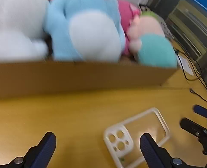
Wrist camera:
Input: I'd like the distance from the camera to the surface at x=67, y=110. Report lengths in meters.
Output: Looks like 0.198 m.
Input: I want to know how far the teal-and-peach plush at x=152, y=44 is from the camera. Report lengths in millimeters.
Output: Maybe 254 mm.
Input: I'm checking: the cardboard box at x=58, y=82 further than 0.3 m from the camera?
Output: No.
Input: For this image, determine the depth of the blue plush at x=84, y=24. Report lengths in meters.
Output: About 0.180 m from the camera.
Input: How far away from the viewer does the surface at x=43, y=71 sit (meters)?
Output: About 0.151 m.
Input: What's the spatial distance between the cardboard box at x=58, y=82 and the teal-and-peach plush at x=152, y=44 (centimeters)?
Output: About 19.7 cm.
